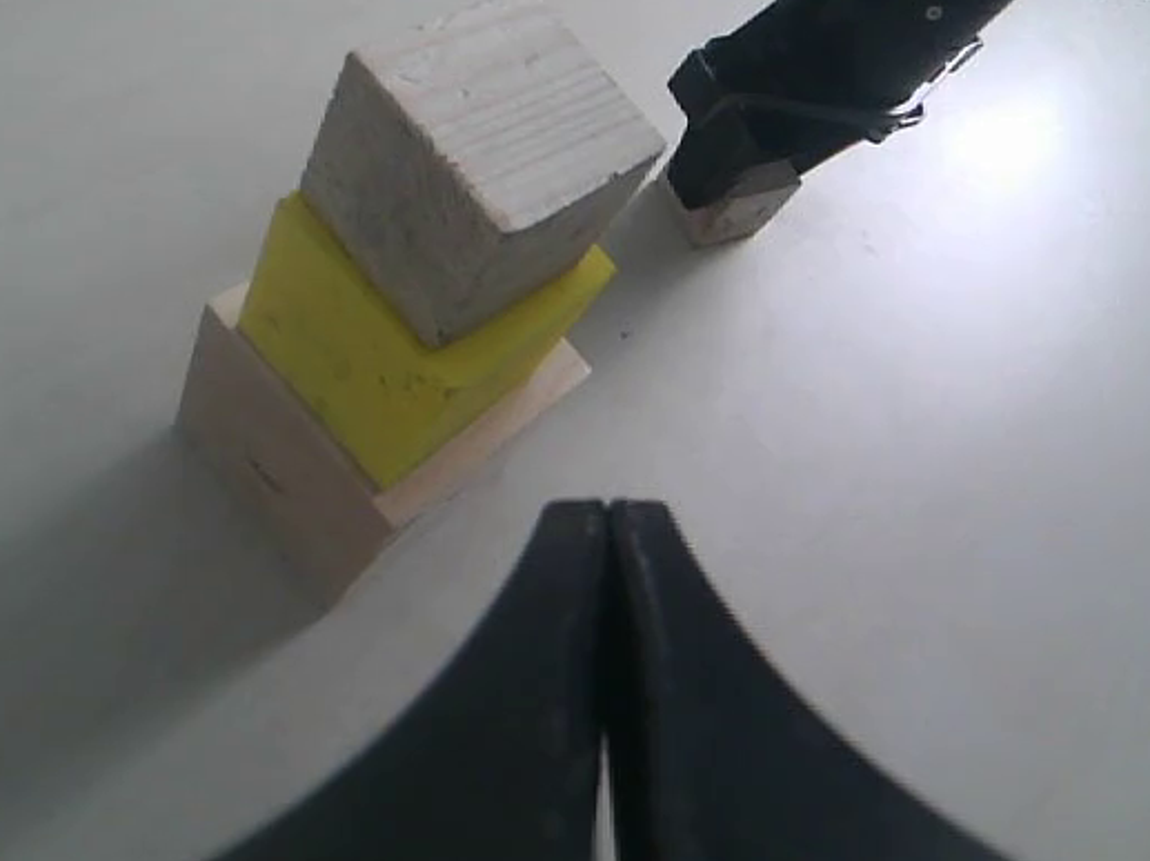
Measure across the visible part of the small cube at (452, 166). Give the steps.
Real size ≈ 6.8 cm
Edge pixels: (352, 256), (585, 49)
Apparent size = √((585 − 352)² + (256 − 49)²) = 312 px
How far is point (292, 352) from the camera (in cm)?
27.7
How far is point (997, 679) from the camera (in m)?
0.43
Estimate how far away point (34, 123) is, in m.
0.38
